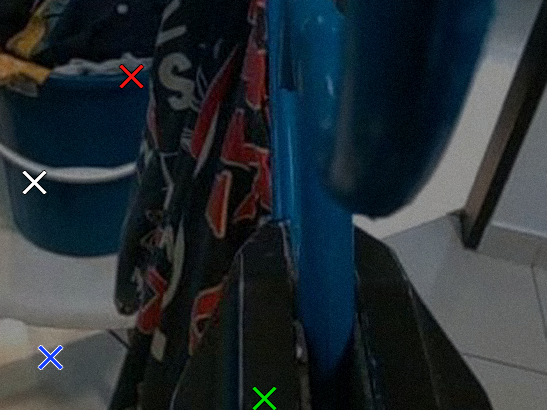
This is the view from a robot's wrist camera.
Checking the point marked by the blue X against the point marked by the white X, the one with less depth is the point marked by the white X.
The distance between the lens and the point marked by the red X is 82 centimetres.
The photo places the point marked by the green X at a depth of 7 centimetres.
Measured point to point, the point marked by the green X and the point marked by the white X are 86 centimetres apart.
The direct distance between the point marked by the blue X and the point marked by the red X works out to 58 centimetres.
